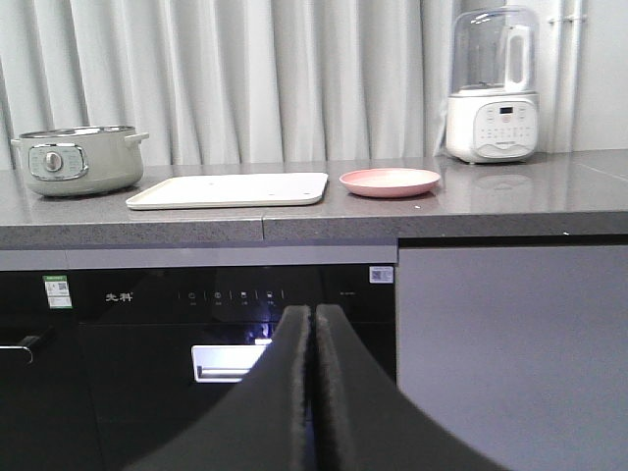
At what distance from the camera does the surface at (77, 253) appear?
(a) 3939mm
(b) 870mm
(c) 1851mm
b
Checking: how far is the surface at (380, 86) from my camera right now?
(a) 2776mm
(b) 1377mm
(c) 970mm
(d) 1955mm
b
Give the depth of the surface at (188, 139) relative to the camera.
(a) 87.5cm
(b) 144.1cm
b
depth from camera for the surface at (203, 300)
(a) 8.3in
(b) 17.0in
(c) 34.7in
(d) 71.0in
c
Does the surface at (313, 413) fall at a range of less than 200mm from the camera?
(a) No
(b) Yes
b
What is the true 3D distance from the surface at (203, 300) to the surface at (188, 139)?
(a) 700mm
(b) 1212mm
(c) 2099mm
a
